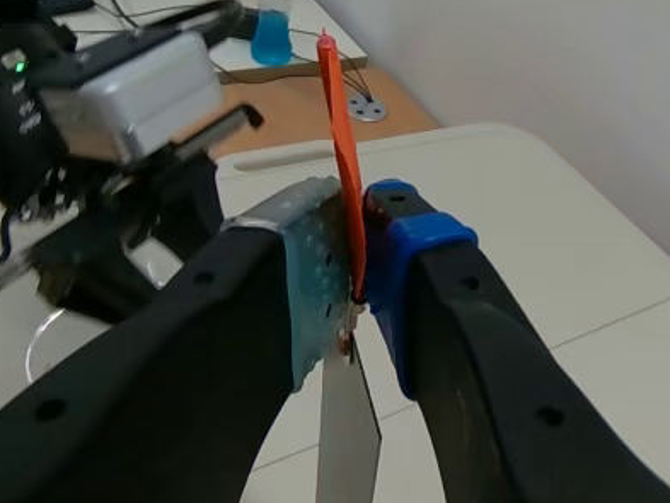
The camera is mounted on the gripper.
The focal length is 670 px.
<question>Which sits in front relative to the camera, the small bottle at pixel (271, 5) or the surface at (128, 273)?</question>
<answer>The surface at (128, 273), by the look of it.</answer>
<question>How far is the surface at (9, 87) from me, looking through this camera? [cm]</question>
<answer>27.2 centimeters, roughly.</answer>
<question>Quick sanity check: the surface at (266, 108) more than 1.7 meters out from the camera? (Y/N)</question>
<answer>N</answer>
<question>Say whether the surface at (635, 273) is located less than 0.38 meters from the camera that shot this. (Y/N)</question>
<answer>N</answer>
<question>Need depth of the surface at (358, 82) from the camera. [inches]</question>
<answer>It's about 44.6 inches away.</answer>
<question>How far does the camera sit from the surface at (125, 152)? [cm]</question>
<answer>I'd estimate 22.0 centimeters.</answer>
